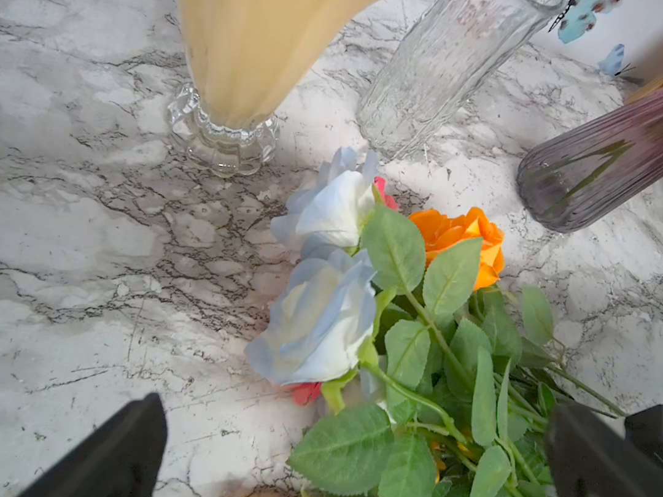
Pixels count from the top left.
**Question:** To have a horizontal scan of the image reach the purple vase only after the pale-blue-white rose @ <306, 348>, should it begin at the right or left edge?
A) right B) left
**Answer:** B

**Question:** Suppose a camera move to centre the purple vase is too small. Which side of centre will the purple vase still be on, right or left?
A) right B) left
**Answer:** A

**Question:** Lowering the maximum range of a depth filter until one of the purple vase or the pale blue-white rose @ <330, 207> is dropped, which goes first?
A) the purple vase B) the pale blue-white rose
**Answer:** A

